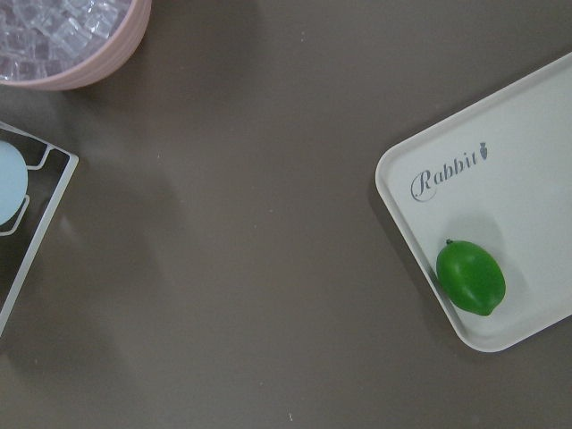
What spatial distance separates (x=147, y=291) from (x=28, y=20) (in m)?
0.279

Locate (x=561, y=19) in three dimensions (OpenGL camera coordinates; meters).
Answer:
(0.273, 0.196, -0.408)

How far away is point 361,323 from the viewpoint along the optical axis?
41.0cm

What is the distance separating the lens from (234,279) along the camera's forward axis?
41.6 centimetres

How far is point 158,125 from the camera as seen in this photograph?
422 mm

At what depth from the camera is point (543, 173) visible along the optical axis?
40.4 centimetres

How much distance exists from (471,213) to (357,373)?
19.2 centimetres

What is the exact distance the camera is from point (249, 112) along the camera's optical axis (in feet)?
1.372

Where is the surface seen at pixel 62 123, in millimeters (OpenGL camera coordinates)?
(-230, 96, -426)

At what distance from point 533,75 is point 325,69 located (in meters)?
0.200

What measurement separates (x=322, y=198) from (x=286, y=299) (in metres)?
0.107

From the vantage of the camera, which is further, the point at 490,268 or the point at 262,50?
the point at 262,50

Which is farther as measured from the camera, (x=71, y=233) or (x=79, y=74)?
(x=71, y=233)

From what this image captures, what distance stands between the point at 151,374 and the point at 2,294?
174mm

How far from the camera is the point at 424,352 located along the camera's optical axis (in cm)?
40.7

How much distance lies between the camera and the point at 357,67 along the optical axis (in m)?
0.415

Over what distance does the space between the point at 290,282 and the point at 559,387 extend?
0.280 meters

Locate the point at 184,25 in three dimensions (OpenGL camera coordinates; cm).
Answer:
(-10.4, 19.5, -42.3)

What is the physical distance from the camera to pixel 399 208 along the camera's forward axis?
409 millimetres

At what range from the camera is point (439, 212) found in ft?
1.337
